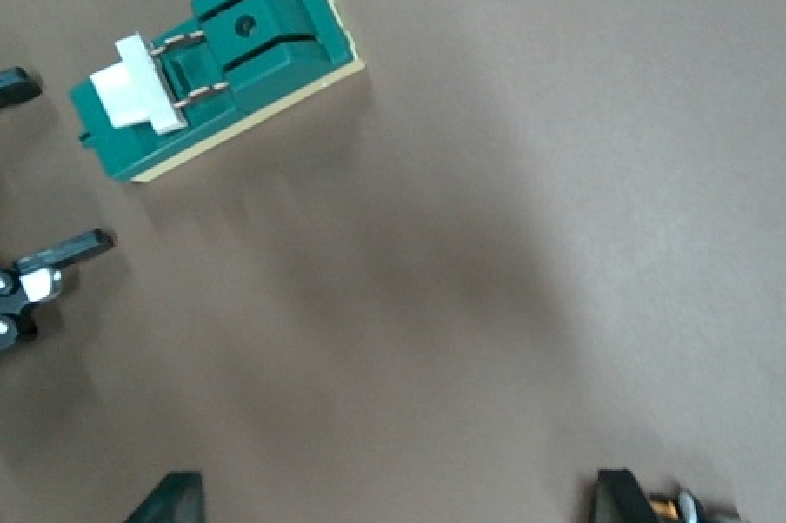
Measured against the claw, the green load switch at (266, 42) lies left.
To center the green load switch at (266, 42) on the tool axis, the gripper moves 57 mm to the left and 128 mm up.
